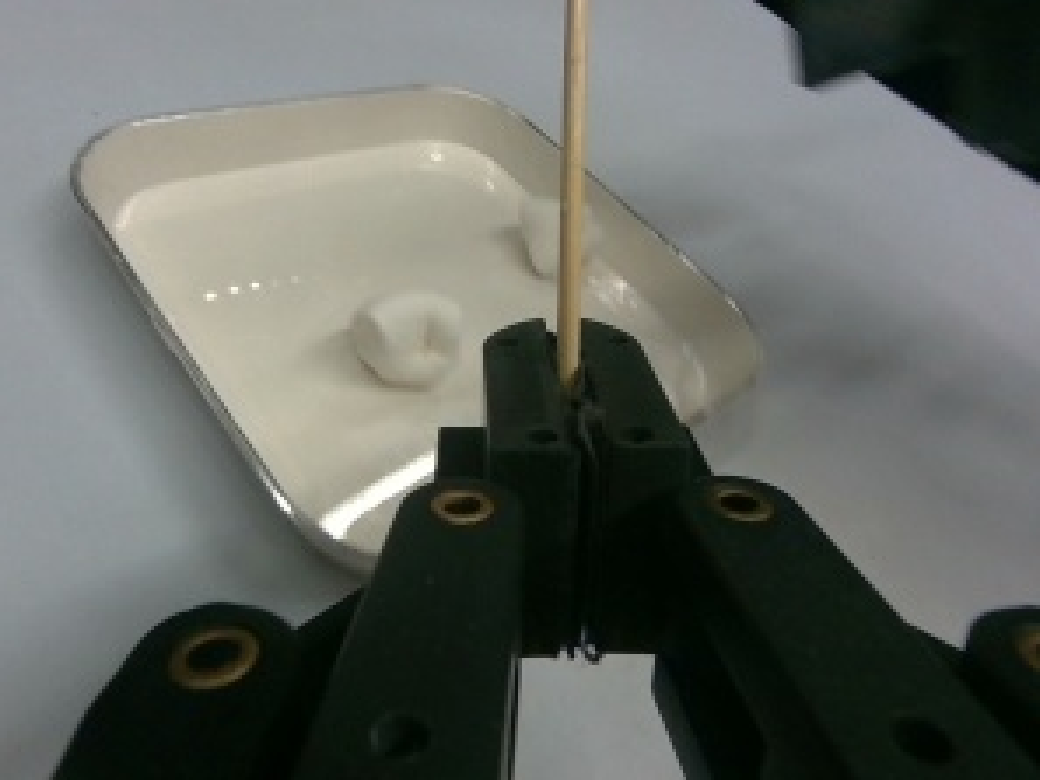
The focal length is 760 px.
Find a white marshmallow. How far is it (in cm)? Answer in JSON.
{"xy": [407, 323], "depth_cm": 19.3}
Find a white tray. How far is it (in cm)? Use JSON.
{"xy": [285, 211], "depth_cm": 22.5}
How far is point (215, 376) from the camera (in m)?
0.178
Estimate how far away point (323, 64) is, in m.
0.292
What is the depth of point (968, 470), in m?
0.237
